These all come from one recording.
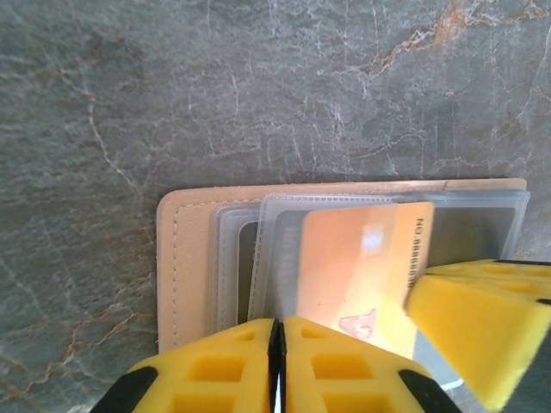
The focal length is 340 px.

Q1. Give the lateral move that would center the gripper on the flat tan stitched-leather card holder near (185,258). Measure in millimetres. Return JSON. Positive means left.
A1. {"left_mm": 22}

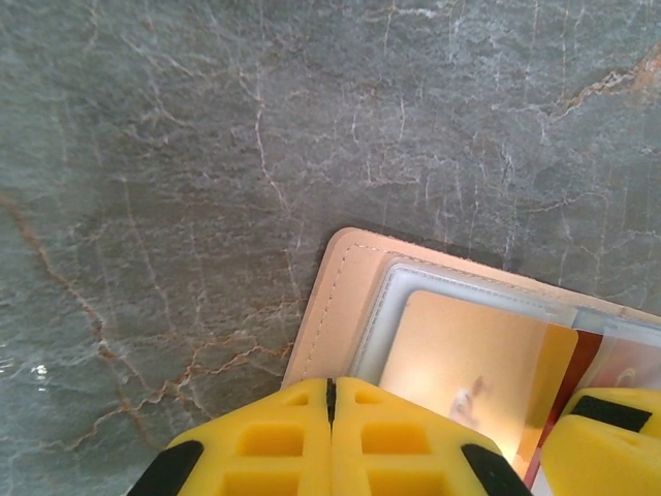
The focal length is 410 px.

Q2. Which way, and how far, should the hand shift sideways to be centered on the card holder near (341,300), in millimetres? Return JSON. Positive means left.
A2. {"left_mm": -2}

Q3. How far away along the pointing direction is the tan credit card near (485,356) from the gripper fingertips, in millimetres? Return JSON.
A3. {"result_mm": 14}

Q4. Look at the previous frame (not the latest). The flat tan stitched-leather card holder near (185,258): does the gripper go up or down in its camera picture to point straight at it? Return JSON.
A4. {"result": "up"}

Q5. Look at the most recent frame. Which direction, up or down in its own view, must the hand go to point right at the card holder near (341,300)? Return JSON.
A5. {"result": "up"}

